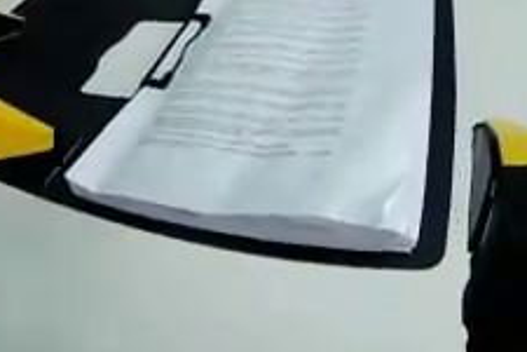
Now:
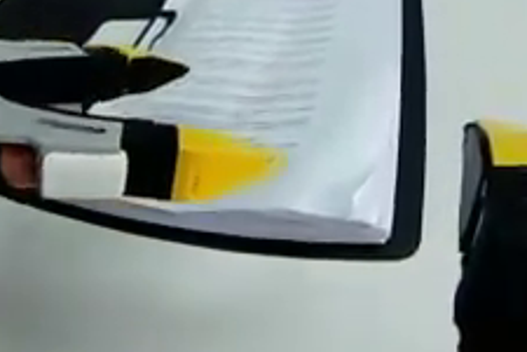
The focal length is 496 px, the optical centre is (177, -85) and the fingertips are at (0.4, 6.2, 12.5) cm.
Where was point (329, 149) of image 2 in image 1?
[359, 158]
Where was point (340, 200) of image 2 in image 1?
[370, 209]
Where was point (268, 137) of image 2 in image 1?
[300, 144]
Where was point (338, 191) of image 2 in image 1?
[368, 200]
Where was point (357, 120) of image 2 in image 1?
[387, 131]
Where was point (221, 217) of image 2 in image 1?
[249, 221]
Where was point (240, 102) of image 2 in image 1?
[272, 108]
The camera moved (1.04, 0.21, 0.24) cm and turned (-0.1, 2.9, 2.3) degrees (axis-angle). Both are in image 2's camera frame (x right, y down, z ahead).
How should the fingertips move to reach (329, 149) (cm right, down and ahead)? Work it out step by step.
Same point in image 1: (359, 158)
Lens distortion: too large to triangulate
Depth by eye ~ 23.7 cm
Right of the camera ~ 8.1 cm
Down from the camera ~ 12.5 cm
Offset = (right, down, depth) - fingertips = (8.1, 12.5, 23.7) - (0.4, 6.2, 12.5) = (7.7, 6.3, 11.2) cm
Between the fingers? no
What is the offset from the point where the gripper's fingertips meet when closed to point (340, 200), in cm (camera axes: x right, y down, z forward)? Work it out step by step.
Same point in image 1: (370, 209)
Lens distortion: too large to triangulate
Depth by eye ~ 20.2 cm
Right of the camera ~ 7.9 cm
Down from the camera ~ 13.8 cm
Offset = (right, down, depth) - fingertips = (7.9, 13.8, 20.2) - (0.4, 6.2, 12.5) = (7.5, 7.6, 7.7) cm
Between the fingers? no
